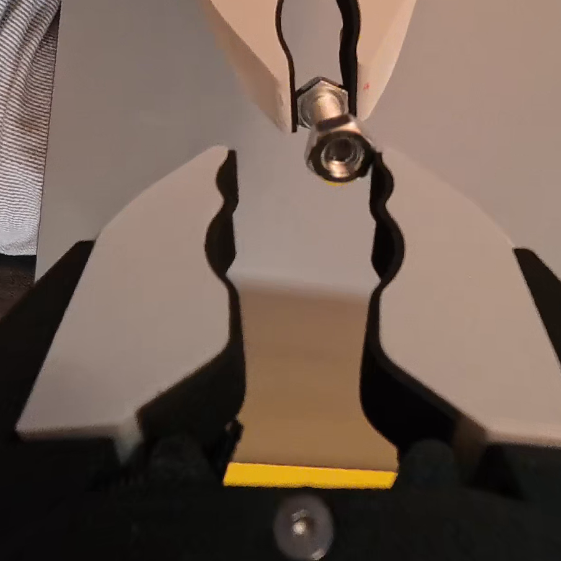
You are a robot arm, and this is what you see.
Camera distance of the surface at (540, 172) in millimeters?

324 mm

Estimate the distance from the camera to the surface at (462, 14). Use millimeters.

274 mm

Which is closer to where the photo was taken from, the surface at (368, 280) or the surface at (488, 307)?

The surface at (488, 307)

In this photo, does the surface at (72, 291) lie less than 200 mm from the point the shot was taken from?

Yes

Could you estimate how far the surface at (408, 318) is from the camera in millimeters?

81 mm

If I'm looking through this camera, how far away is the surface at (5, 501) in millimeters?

63 mm

